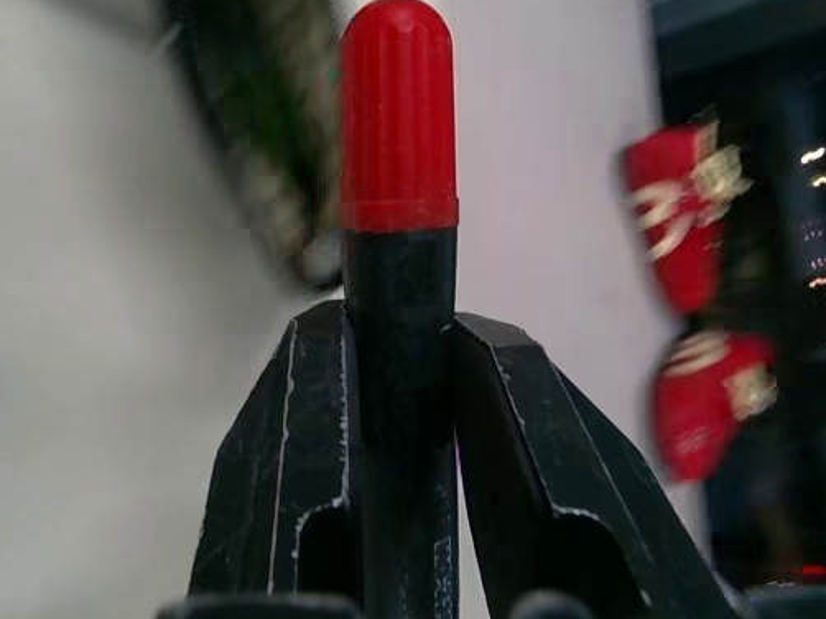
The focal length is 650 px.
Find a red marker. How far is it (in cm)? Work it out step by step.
Pixel: (399, 125)
Edges: (349, 318), (453, 318)
Size in pixels = 453 − 349 = 104 px
Real size ≈ 1.5 cm
Depth = focal length × real size / size in pixels = 650 × 1.5 / 104 = 9.4 cm
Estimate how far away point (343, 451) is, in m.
0.064
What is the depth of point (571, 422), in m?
0.069
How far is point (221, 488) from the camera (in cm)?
6.4
